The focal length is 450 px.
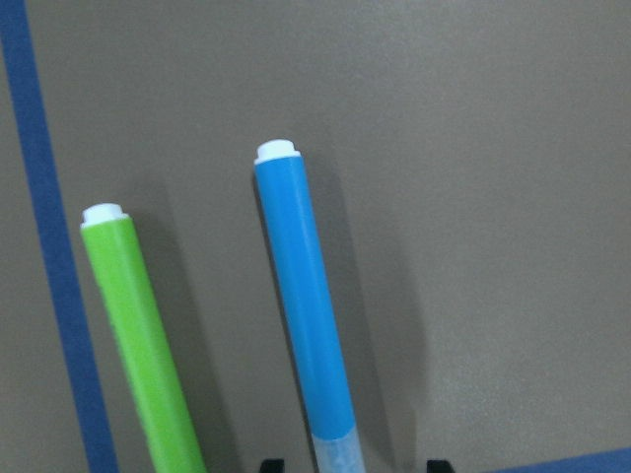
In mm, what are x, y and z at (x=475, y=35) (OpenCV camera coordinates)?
(55, -69, 157)

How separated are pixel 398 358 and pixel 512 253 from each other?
0.06 metres

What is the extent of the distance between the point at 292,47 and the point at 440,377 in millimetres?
127

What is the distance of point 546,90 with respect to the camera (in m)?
0.16

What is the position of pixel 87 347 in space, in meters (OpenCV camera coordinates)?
(-0.080, 0.040, 0.160)

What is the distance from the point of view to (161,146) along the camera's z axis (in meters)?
0.16

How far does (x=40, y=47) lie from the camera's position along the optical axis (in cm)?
15.4

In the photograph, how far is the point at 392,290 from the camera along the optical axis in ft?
0.53

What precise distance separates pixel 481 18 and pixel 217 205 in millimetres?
112

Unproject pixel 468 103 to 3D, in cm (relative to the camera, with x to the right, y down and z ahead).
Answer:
(5.3, -4.6, 15.8)

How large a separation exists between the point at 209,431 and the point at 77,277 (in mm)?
72

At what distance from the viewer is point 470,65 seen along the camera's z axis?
15.7 cm

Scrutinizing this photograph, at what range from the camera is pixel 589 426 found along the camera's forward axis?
0.17 metres

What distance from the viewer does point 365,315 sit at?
16.2cm

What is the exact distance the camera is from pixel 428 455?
0.17 metres

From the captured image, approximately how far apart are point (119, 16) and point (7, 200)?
2.92 inches

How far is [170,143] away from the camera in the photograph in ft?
0.52

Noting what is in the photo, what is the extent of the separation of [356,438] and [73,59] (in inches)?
6.35
